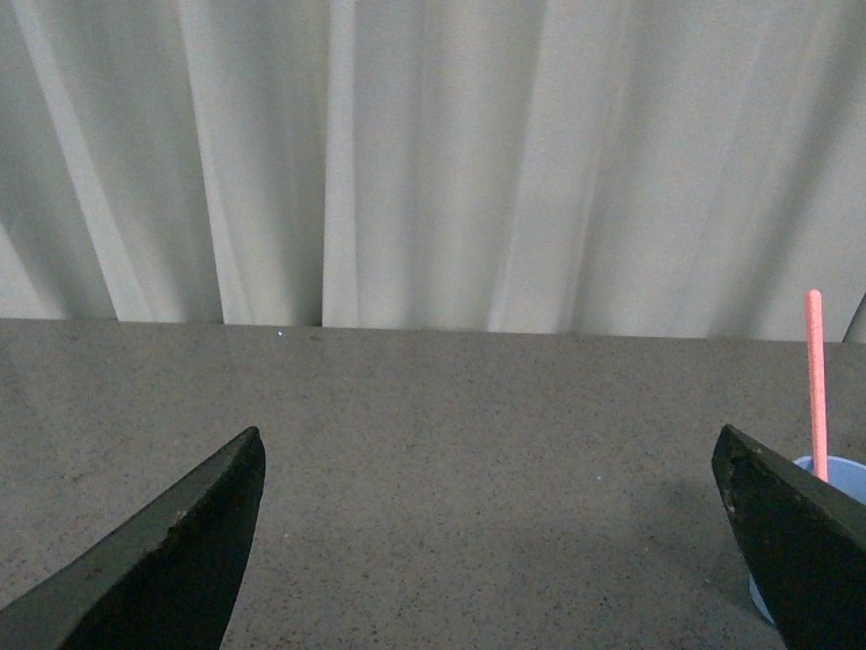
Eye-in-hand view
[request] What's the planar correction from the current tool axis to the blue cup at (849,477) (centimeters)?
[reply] 25.8 right, 18.2 down
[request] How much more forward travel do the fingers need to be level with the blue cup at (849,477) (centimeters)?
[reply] 17.3
